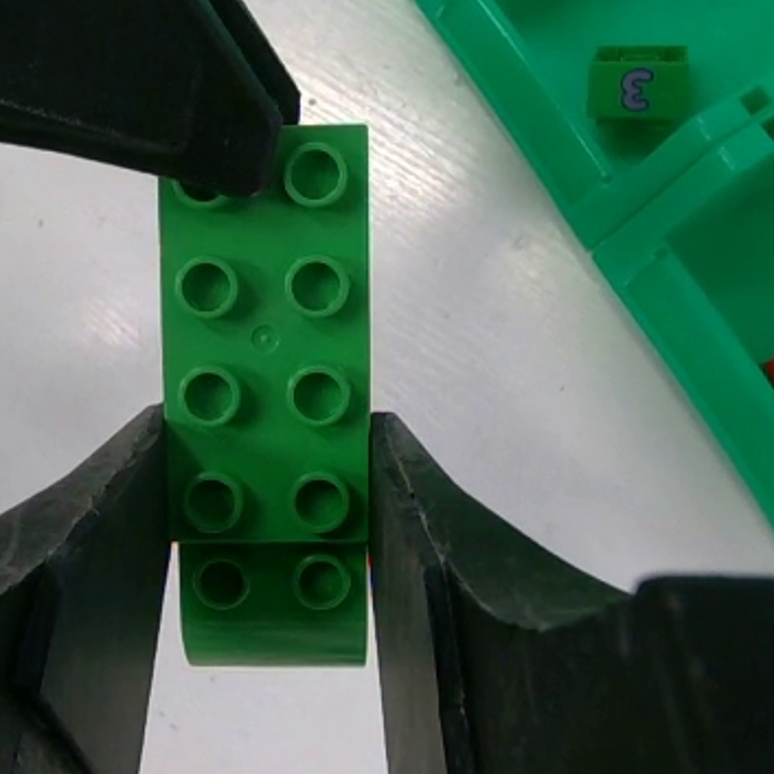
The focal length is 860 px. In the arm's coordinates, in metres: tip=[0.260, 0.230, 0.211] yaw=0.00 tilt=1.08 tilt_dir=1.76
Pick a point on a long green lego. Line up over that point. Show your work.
Long green lego: pixel (264, 297)
Going straight down, the gripper lands at: (271, 429)
Gap right in the image ≈ 0.010 m
Gap up in the image ≈ 0.017 m
Image right, in the arm's axes = (cos(yaw), sin(yaw)) = (cos(0.00), sin(0.00)) = (1.000, 0.000)
Image up, in the arm's axes = (-sin(yaw), cos(yaw)) = (0.000, 1.000)
Move = gap right × image right + gap up × image up = 0.010 × (1.000, 0.000) + 0.017 × (0.000, 1.000) = (0.010, 0.017) m
Target = tip + move = (0.260, 0.230) + (0.010, 0.017) = (0.270, 0.247) m
Length of the move = √(0.010² + 0.017²) = 0.01972 m
Already lined up (within 0.02 m)? 0.01972 < 0.02, so yes
